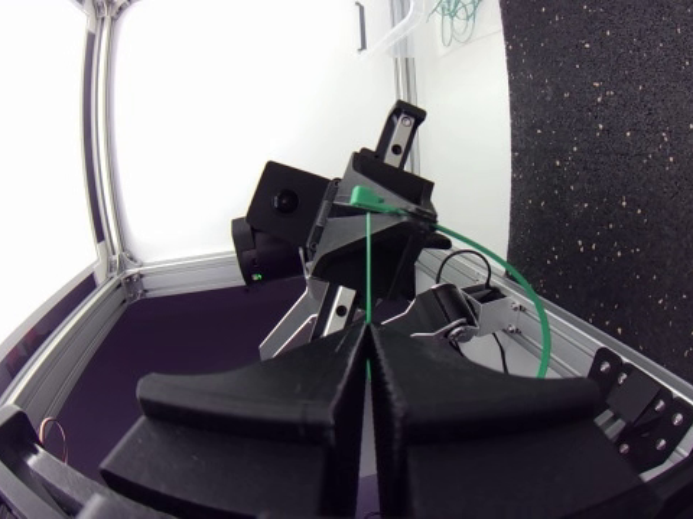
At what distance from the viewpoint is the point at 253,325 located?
8.144 ft

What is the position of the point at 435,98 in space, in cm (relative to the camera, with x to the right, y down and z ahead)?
(18.7, -34.5, 62.6)

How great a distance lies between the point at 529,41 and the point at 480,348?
0.56 m

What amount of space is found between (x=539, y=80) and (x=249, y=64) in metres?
0.61

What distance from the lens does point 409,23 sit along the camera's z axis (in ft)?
1.13

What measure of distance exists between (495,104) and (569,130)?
169 millimetres

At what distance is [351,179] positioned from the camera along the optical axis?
158mm

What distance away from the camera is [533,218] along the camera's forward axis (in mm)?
409

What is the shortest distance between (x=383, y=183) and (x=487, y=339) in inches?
20.62

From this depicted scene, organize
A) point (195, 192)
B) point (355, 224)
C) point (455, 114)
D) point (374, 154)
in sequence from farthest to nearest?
point (195, 192), point (455, 114), point (374, 154), point (355, 224)

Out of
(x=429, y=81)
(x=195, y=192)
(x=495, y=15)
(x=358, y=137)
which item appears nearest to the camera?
(x=495, y=15)

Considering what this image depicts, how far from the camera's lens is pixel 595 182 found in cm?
29.0

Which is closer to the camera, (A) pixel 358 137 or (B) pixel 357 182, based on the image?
(B) pixel 357 182

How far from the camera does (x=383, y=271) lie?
0.17 m

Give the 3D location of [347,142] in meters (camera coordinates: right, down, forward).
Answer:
(-0.001, -0.279, 0.745)

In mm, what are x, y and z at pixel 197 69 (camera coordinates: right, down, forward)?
(-353, -427, 606)

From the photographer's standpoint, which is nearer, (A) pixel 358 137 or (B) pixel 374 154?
(B) pixel 374 154

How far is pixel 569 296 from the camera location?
36.0 cm

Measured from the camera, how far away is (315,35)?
2.113ft

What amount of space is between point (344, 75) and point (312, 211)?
0.64m

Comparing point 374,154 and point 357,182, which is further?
point 374,154

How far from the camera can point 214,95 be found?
63.8 cm

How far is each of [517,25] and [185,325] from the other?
274.8 centimetres
